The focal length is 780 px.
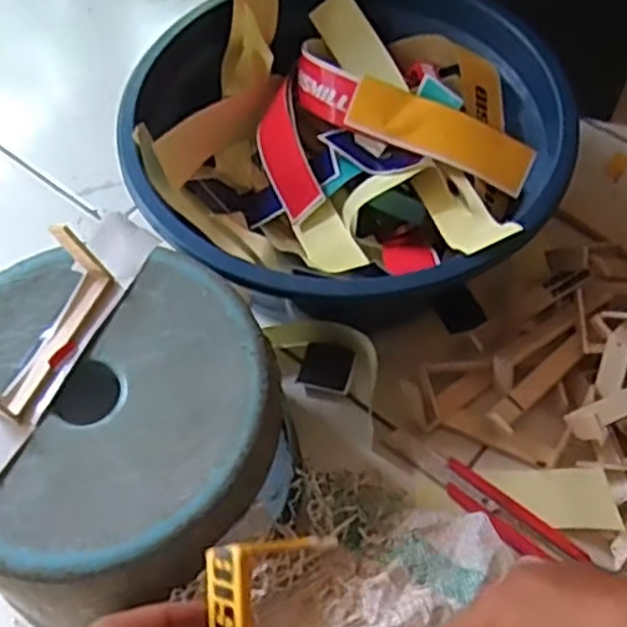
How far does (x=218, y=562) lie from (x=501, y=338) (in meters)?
0.40

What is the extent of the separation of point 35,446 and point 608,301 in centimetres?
44.5

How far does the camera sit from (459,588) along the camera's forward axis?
49.0cm

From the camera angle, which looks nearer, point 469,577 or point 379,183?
point 469,577

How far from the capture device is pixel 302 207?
663 millimetres

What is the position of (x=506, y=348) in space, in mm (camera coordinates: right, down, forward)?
(159, 29, 640)

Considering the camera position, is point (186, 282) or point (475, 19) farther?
point (475, 19)

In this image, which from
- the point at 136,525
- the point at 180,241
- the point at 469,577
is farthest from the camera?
the point at 180,241

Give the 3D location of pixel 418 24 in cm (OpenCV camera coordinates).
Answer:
(9.3, -25.7, 70.2)

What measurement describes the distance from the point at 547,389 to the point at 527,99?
239 millimetres

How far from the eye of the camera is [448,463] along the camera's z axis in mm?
605

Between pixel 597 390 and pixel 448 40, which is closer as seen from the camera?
pixel 597 390

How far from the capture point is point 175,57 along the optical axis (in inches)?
26.35

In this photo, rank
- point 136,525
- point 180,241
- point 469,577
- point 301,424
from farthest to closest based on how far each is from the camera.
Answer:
point 301,424
point 180,241
point 469,577
point 136,525

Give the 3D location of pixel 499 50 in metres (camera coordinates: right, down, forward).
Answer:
(0.155, -0.219, 0.659)

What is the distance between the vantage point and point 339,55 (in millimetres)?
734

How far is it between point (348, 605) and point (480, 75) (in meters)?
0.43

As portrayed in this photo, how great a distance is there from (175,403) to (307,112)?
331 mm

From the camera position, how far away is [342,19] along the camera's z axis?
0.72 metres

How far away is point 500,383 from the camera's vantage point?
619 millimetres

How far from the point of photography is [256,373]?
0.47m

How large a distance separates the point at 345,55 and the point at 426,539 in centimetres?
44.5

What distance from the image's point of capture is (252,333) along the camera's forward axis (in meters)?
0.49
